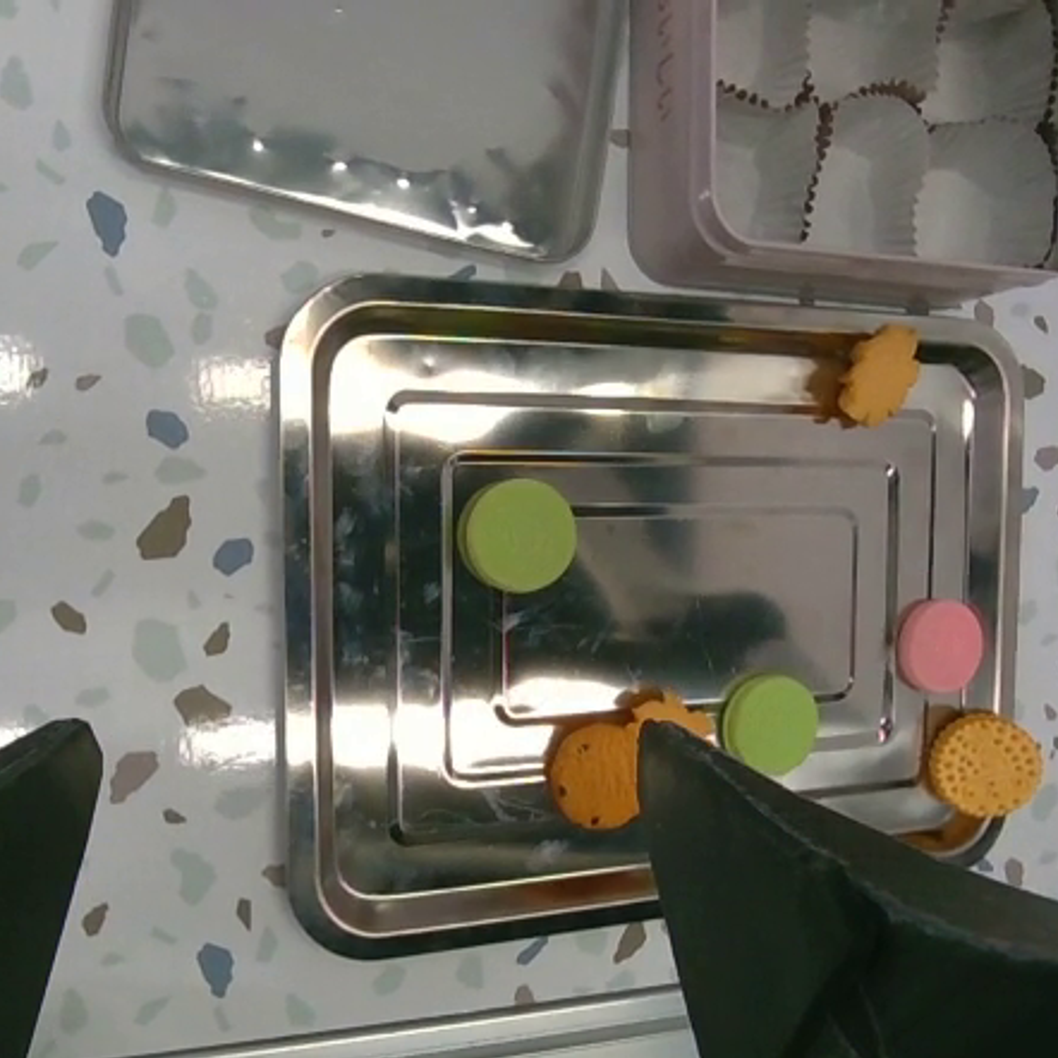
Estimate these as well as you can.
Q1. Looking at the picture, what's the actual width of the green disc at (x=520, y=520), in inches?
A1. Probably around 1.9 inches.

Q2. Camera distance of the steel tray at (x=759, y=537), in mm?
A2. Around 406 millimetres.

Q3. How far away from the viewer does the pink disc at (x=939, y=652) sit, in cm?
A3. The depth is 43.0 centimetres.

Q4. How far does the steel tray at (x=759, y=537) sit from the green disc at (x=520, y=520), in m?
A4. That's roughly 0.117 metres.

